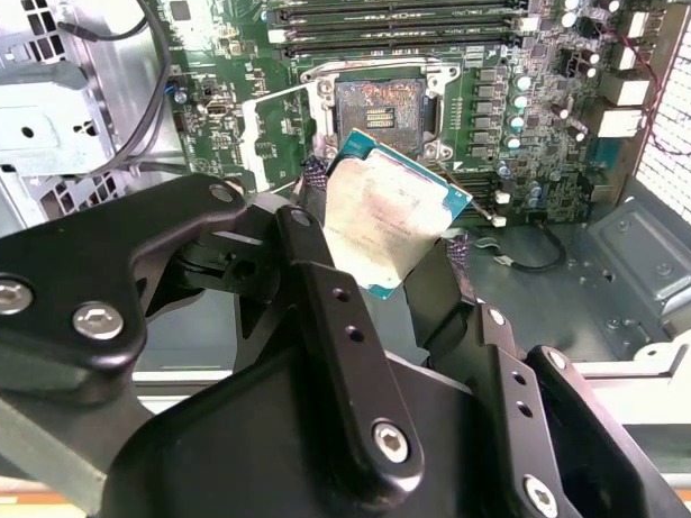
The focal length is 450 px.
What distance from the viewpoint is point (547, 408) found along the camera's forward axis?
0.339 feet

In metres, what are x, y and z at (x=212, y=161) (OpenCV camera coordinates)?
(-0.097, -0.072, 0.325)

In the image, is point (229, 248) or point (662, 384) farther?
point (662, 384)

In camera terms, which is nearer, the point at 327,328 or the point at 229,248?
the point at 327,328

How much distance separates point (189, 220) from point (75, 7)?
0.920ft

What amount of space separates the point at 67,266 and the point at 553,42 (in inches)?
11.84

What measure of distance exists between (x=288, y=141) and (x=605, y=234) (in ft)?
0.721

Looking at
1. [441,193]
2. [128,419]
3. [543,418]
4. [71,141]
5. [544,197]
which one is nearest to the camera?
[128,419]

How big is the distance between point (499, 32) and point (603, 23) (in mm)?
61

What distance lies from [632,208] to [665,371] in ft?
0.345

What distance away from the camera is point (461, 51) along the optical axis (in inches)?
10.92

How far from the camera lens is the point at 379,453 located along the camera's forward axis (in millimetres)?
61

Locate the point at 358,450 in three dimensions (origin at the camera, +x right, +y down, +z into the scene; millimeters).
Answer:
(2, 26, 61)

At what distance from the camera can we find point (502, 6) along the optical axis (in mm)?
260

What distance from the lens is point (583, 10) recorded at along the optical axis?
0.861 ft

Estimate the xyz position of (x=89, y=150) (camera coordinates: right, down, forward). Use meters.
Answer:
(-0.137, -0.058, 0.235)

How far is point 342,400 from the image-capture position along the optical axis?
0.066 meters

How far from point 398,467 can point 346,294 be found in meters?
0.035

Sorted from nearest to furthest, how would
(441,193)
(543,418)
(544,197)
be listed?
(543,418)
(441,193)
(544,197)

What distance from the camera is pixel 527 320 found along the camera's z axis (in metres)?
0.274

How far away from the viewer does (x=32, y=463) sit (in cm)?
6.2

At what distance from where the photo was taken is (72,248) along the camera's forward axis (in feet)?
0.238

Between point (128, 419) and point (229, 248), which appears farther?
point (229, 248)
